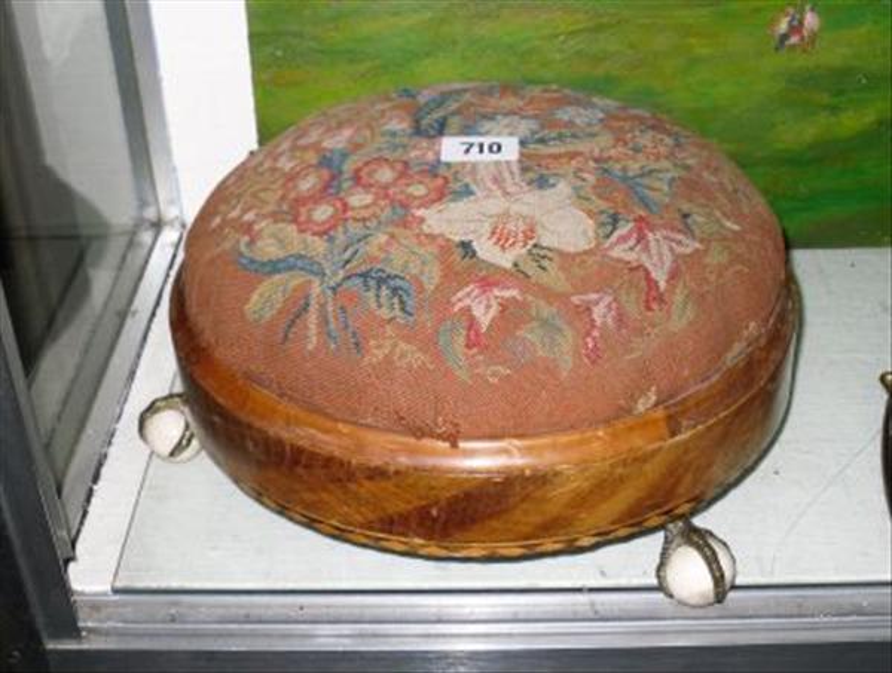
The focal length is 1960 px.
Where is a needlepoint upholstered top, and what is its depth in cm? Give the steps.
Location: (476, 312)
Edges: (177, 343), (784, 285)
Size in the image = √((784 − 177)² + (343 − 285)²) = 610 px
True size ≈ 31.4 cm
Depth = focal length × true size / size in the image = 1960 × 31.4 / 610 = 100.9 cm
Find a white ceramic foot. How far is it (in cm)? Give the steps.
Location: (695, 565)
Edges: (674, 522), (714, 603)
Size in the image = √((714 − 674)² + (603 − 522)²) = 90 px
True size ≈ 4.9 cm
Depth = focal length × true size / size in the image = 1960 × 4.9 / 90 = 106.7 cm
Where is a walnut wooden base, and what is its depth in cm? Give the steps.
Location: (488, 471)
Edges: (220, 467), (760, 453)
Size in the image = √((760 − 220)² + (467 − 453)²) = 540 px
True size ≈ 27.6 cm
Depth = focal length × true size / size in the image = 1960 × 27.6 / 540 = 100.2 cm
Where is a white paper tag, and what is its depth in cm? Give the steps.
Location: (479, 149)
Edges: (440, 149), (519, 147)
Size in the image = √((519 − 440)² + (149 − 147)²) = 79 px
True size ≈ 4.4 cm
Depth = focal length × true size / size in the image = 1960 × 4.4 / 79 = 109.2 cm
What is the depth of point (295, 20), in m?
1.248
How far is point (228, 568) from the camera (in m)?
1.096
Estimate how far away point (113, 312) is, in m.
1.311
